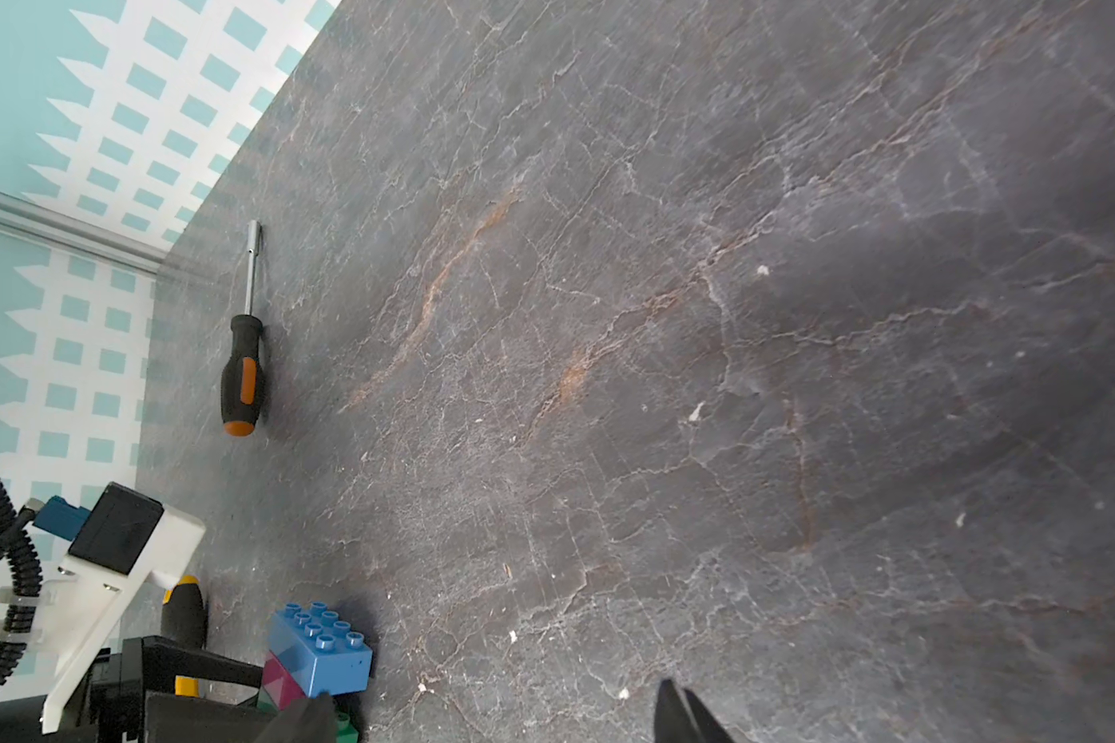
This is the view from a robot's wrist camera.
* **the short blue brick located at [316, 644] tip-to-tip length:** 6 cm
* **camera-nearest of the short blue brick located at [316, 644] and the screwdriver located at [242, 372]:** The short blue brick
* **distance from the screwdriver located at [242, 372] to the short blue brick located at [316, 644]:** 24 cm
